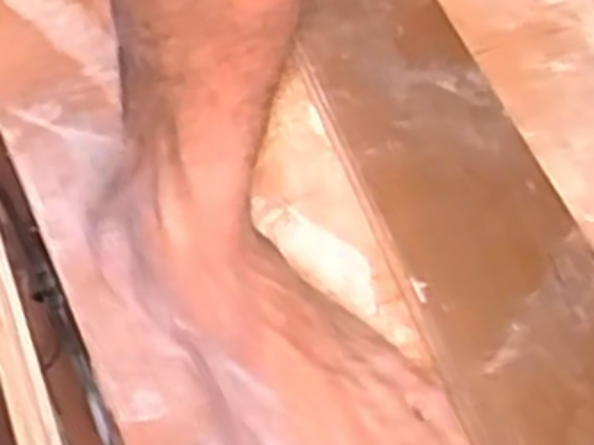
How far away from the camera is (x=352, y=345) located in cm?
53.0

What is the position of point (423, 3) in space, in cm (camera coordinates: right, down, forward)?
(8.2, -14.1, 70.7)

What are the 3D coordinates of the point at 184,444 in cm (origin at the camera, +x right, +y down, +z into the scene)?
(-5.3, 10.3, 52.7)

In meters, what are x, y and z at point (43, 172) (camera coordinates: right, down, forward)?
(-0.145, -0.028, 0.625)

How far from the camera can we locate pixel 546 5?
0.74 m

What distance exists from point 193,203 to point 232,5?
0.11 metres

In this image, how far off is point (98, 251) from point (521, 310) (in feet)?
0.71

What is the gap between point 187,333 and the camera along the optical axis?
0.52 metres

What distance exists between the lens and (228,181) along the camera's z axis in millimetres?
474

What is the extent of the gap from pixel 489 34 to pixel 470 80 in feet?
0.24

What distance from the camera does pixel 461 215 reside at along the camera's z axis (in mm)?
604

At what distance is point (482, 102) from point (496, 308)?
139 millimetres

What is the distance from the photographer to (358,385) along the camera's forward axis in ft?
1.70

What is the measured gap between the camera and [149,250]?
511 mm

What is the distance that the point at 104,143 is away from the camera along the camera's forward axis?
25.24 inches

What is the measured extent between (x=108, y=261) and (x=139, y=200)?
8.1 centimetres

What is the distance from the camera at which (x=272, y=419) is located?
48.9cm
